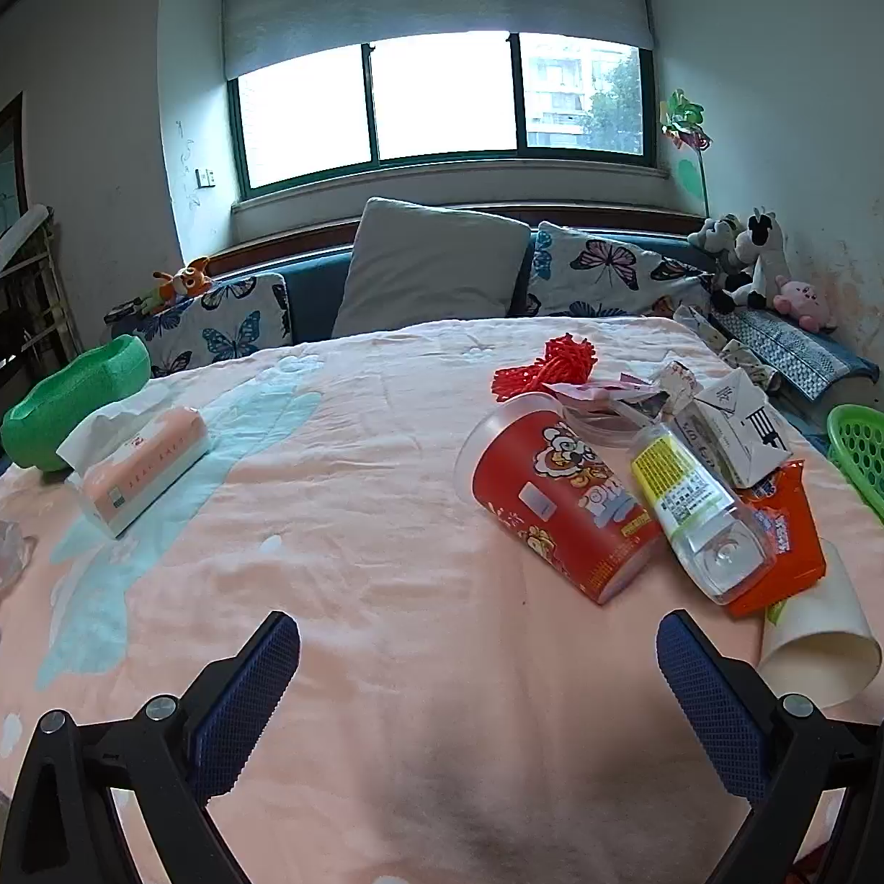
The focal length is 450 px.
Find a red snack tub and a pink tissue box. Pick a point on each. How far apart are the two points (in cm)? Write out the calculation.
Red snack tub: at (559, 498), depth ≈ 23.6 cm
Pink tissue box: at (141, 469), depth ≈ 34.1 cm
Gap in the image plane ≈ 36.8 cm
Depth gap = 34.1 - 23.6 = 10.5 cm
Straight-line distance = sqrt(gap in the image plane^2 + depth gap^2) = sqrt(36.8^2 + 10.5^2) = 38.3 cm
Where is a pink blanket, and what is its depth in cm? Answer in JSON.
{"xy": [368, 505], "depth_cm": 33.3}
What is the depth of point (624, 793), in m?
0.162
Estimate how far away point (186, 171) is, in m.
1.093
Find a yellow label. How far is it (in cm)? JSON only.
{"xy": [689, 498], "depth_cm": 21.4}
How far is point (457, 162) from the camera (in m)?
1.582
